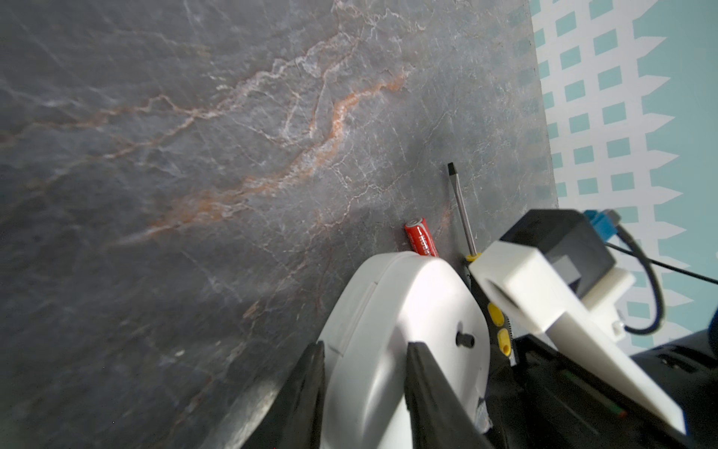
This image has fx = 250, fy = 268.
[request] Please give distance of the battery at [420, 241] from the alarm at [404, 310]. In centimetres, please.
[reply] 6.3 cm
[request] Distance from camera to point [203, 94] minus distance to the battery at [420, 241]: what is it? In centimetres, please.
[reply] -6.6 cm
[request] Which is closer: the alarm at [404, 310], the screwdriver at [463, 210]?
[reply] the alarm
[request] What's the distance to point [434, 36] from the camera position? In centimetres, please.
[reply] 21.0 cm
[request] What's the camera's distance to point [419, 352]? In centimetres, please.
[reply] 8.7 cm
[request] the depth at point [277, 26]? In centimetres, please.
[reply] 11.4 cm
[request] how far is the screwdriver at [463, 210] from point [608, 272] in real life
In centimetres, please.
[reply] 10.0 cm
